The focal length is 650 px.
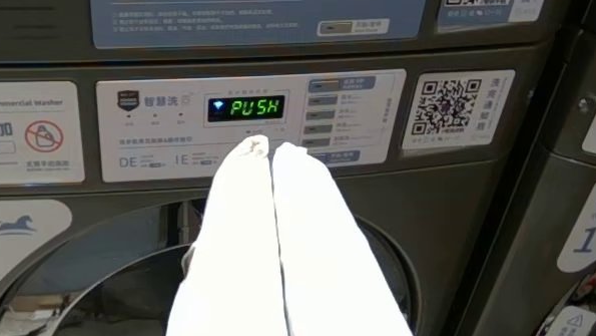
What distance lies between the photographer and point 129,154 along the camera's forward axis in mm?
585

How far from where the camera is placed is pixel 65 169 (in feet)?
1.90

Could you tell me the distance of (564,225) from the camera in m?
0.79

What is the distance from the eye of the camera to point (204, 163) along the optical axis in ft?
2.01

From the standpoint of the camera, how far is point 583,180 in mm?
758

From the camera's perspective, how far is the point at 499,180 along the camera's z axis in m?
0.83

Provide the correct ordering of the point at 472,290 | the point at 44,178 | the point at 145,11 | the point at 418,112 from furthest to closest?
the point at 472,290
the point at 418,112
the point at 44,178
the point at 145,11

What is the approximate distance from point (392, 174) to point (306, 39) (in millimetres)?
192

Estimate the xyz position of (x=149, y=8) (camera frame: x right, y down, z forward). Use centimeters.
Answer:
(-11.7, -12.5, 51.3)

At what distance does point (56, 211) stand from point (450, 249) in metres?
0.46

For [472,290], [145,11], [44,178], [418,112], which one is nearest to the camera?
[145,11]

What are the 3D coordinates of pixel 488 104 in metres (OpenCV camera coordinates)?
(0.183, -0.062, 0.683)

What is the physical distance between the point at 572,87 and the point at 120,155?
0.46 metres

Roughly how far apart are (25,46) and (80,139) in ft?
0.31

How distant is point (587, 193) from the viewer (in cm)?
76.7

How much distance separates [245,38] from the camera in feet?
1.80

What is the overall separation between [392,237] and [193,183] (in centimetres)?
25.0

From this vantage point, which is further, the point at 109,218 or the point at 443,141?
the point at 443,141

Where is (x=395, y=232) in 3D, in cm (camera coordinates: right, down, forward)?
(10.5, 7.2, 75.2)

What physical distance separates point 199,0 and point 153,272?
12.36 inches

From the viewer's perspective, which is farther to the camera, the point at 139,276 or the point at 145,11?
the point at 139,276

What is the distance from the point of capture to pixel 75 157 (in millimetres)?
574

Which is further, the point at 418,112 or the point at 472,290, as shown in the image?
the point at 472,290
